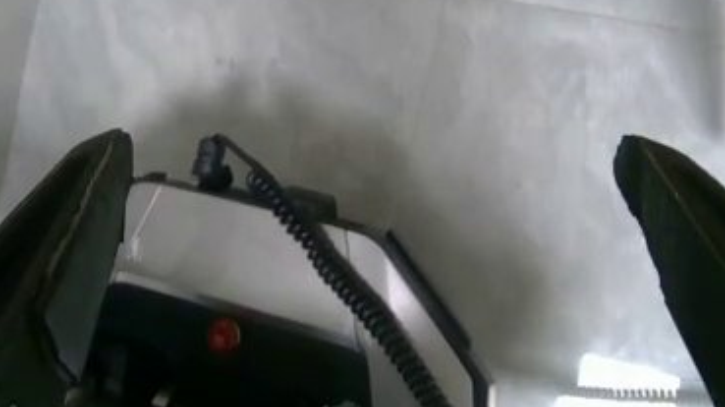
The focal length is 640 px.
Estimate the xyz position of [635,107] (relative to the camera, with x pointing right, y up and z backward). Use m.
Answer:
(0.308, 0.110, -0.740)

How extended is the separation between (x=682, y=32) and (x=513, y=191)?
256 millimetres

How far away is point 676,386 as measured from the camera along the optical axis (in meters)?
0.756

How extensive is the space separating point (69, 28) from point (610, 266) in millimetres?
789

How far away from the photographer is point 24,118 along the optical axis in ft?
3.001

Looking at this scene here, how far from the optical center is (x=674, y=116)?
732 millimetres

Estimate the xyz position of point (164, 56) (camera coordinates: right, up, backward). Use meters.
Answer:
(-0.273, 0.203, -0.867)

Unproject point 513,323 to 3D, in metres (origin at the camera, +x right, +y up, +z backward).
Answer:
(0.179, -0.142, -0.787)

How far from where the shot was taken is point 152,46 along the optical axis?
0.871 m

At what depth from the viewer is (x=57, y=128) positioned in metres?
0.911

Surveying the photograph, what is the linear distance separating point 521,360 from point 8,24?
0.804 meters

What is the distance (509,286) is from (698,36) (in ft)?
1.153

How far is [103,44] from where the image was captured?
2.923ft

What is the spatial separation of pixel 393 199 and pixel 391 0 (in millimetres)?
247

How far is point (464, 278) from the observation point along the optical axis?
0.795 m

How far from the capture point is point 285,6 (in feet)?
2.713

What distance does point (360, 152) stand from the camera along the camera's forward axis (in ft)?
2.656

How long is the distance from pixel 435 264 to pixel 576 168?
20.0cm
